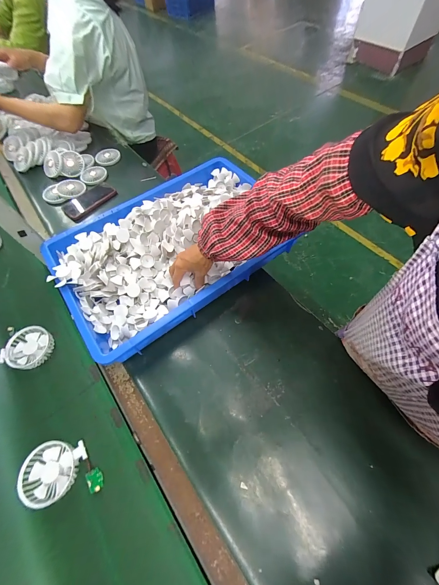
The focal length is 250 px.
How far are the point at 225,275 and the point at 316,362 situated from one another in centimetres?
26.0

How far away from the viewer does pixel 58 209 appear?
2.500ft

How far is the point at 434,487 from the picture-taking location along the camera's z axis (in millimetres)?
390

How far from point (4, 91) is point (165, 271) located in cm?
135.8

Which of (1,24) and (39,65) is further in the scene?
(1,24)

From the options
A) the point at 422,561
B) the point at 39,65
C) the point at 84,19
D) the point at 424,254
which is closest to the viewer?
the point at 424,254

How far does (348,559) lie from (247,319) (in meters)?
0.407

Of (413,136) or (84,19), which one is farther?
(84,19)

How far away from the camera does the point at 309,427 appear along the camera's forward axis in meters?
0.447

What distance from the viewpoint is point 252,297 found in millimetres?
591

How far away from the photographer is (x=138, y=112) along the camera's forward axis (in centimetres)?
101.6

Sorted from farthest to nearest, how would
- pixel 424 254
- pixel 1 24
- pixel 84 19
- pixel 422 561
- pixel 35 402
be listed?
pixel 1 24
pixel 84 19
pixel 35 402
pixel 422 561
pixel 424 254

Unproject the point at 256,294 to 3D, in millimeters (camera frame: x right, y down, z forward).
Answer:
(90, 5, 594)

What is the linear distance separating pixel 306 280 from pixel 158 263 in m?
1.056

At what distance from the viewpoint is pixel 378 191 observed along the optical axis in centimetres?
26.2

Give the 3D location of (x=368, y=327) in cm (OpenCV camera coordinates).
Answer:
(22.1, 5.3, 36.5)

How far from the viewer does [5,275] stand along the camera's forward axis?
0.625 metres

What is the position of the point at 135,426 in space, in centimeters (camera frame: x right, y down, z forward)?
(-15.6, 25.1, 46.0)

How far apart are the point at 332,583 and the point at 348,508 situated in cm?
9.3

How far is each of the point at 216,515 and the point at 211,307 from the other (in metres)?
0.369

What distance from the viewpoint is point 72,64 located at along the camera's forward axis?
75.1cm

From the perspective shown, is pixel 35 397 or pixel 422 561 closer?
pixel 422 561

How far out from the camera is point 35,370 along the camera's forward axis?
0.522 meters
